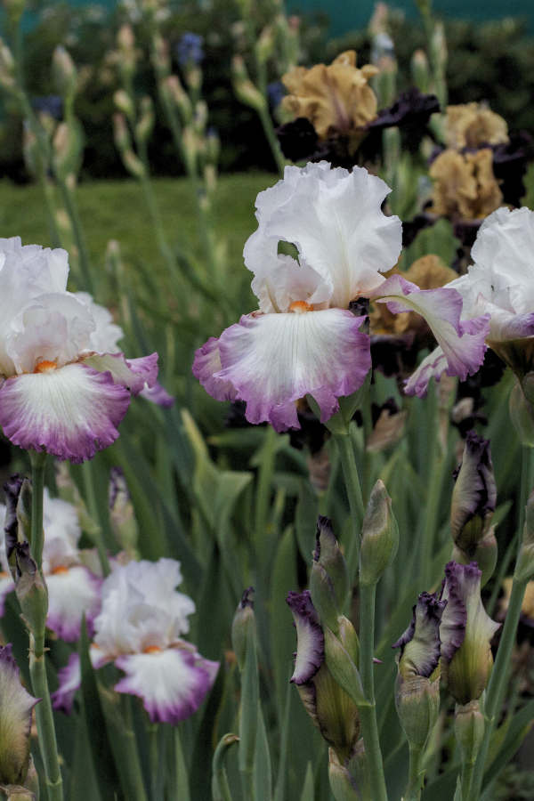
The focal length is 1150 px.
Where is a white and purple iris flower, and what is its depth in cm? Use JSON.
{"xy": [324, 298], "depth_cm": 55.4}
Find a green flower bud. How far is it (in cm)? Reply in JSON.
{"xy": [473, 631], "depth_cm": 56.4}
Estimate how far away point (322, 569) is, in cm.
54.0
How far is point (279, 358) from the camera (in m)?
0.518
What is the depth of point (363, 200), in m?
0.561
